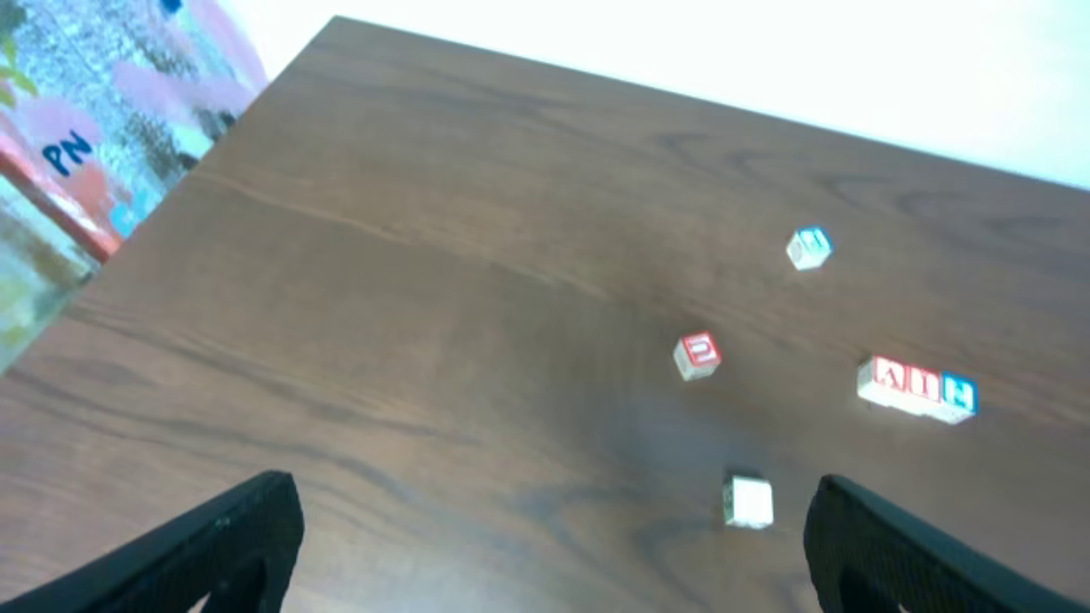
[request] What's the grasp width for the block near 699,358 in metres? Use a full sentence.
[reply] The width across the block near 699,358 works out to 0.041 m.
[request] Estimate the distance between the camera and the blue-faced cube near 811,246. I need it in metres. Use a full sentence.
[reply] The estimated depth of the blue-faced cube near 811,246 from the camera is 0.579 m.
